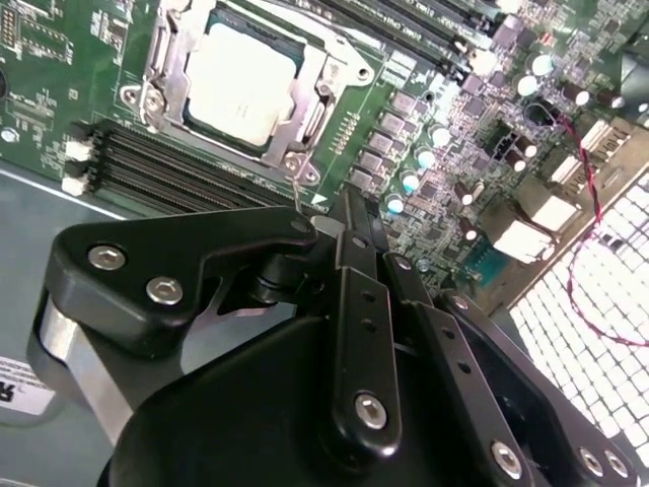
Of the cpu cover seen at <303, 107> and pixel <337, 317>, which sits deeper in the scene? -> cpu cover seen at <303, 107>
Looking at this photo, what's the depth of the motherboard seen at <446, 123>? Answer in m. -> 0.190
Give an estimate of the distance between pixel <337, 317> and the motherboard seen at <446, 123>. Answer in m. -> 0.140
